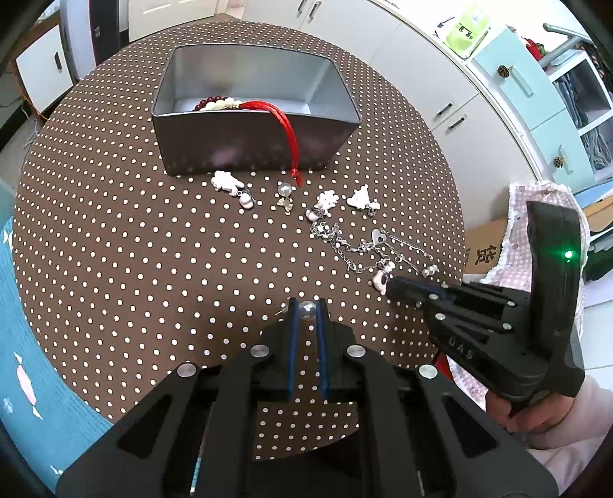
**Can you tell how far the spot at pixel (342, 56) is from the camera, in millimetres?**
~293 mm

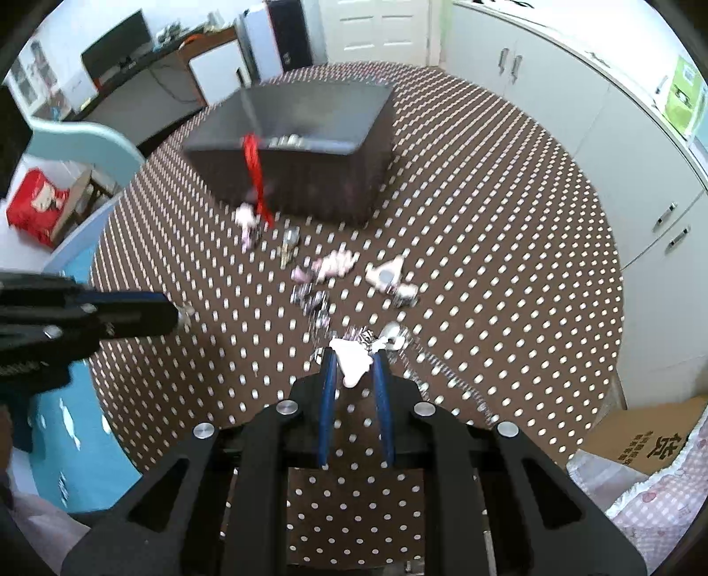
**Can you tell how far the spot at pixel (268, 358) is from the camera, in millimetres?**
~159 mm

